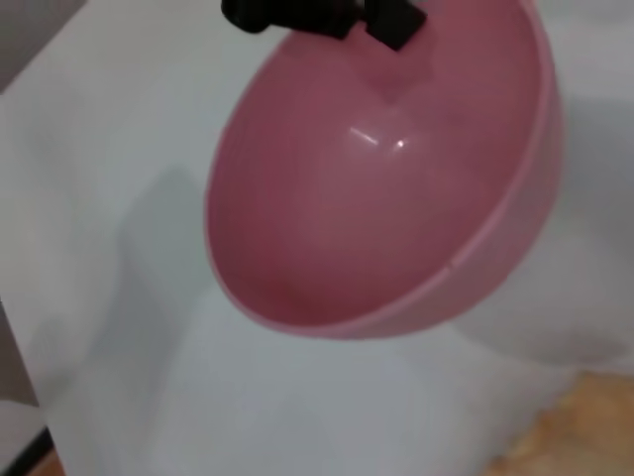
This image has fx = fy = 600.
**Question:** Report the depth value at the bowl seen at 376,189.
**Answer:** Approximately 11.8 inches

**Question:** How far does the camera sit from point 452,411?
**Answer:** Approximately 12.3 inches

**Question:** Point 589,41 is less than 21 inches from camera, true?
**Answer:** Yep

